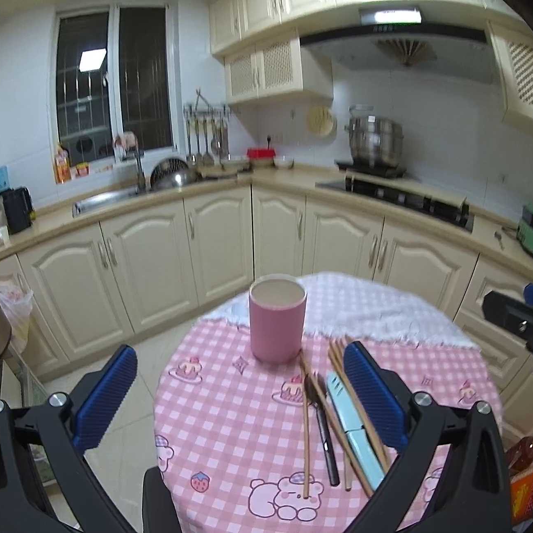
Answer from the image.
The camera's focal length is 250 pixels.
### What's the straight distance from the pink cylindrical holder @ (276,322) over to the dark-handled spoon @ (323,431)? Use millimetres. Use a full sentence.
The real-world distance between the pink cylindrical holder @ (276,322) and the dark-handled spoon @ (323,431) is approximately 158 millimetres.

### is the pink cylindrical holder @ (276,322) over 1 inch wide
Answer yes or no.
Yes

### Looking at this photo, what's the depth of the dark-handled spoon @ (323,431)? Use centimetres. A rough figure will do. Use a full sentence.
Relative to the camera, the dark-handled spoon @ (323,431) sits at a depth of 26 centimetres.

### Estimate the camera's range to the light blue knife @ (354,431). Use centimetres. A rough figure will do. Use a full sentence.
Seen from the camera, the light blue knife @ (354,431) lies at a depth of 24 centimetres.

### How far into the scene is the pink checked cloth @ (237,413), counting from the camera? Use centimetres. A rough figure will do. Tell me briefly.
The depth of the pink checked cloth @ (237,413) is 29 centimetres.

